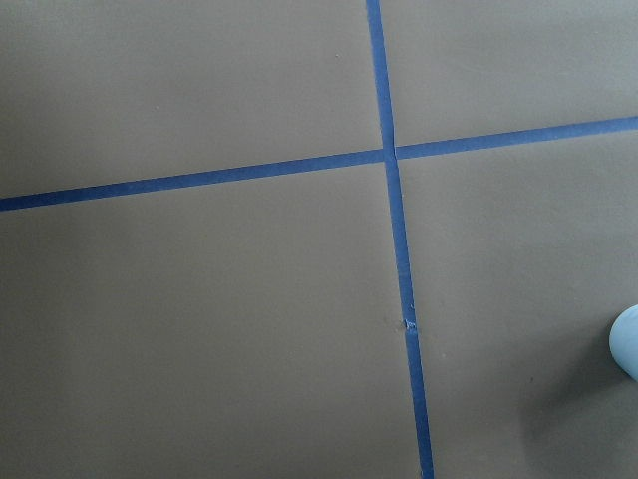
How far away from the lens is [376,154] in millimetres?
356

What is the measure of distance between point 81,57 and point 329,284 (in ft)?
0.86

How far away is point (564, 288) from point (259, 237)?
238 millimetres

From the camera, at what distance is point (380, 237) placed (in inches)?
14.12

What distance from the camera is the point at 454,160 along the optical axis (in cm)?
35.4

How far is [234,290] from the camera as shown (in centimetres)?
36.5

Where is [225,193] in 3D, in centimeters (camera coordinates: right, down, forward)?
(-7.3, -3.8, 36.1)

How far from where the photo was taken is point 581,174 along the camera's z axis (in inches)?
13.81

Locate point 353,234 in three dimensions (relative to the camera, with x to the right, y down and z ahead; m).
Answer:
(0.026, -0.006, 0.359)

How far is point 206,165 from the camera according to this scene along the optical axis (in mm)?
361

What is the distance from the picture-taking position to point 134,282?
367mm

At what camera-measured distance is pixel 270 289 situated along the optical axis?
1.193ft

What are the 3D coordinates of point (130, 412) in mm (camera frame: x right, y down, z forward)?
(-152, 137, 372)

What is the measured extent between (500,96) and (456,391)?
22.9cm

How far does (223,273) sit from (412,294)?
148mm

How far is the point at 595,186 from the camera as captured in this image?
1.150ft

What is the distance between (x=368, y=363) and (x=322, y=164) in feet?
0.52

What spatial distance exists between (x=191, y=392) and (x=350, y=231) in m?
0.18
